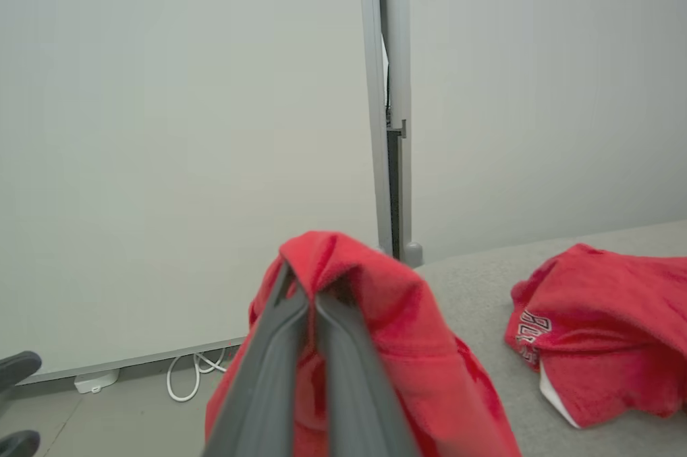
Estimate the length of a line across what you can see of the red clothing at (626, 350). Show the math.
True span ≈ 10.2 cm
Opposite edges: (626, 255), (626, 409)
Span in the image = 409 - 255 = 154 px
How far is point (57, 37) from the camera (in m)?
0.499
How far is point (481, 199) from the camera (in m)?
0.698
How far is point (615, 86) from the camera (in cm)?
60.8
